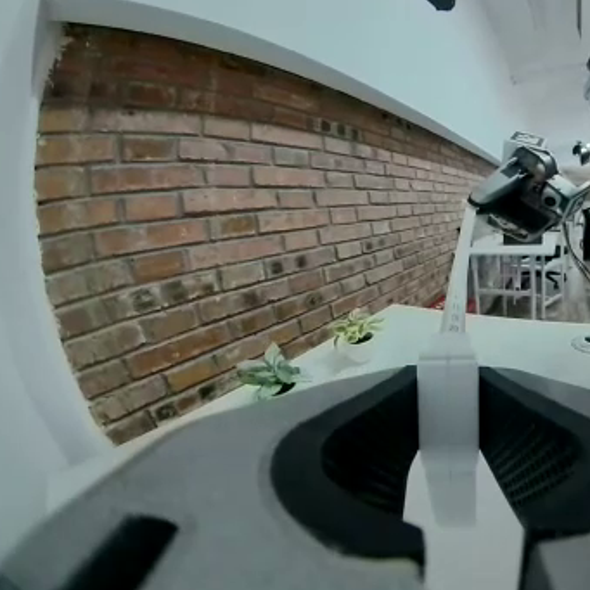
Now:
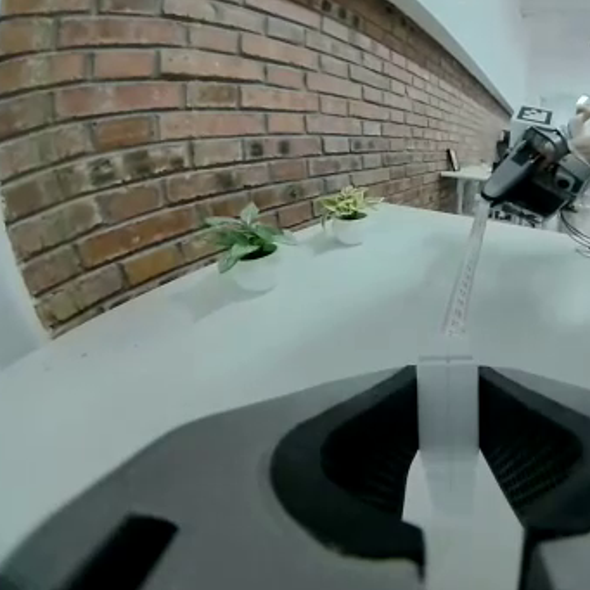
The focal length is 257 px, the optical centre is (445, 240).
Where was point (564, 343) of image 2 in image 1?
hidden
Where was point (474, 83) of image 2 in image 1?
[476, 159]
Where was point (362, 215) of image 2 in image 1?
[369, 336]
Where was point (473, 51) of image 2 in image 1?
[468, 133]
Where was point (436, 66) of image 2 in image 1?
[437, 154]
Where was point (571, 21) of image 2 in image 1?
[559, 77]
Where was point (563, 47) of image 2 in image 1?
[554, 104]
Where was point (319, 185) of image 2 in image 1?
[336, 289]
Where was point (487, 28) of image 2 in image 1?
[479, 107]
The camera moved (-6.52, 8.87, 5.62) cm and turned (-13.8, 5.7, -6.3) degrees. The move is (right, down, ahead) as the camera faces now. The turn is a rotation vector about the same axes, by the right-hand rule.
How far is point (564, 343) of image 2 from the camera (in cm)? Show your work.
Match in image 1: hidden, so can't triangulate
Estimated depth ≈ 21.7 cm
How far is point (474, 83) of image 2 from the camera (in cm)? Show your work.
Match in image 1: (476, 159)
Lens distortion: too large to triangulate
Estimated depth ≈ 182.7 cm
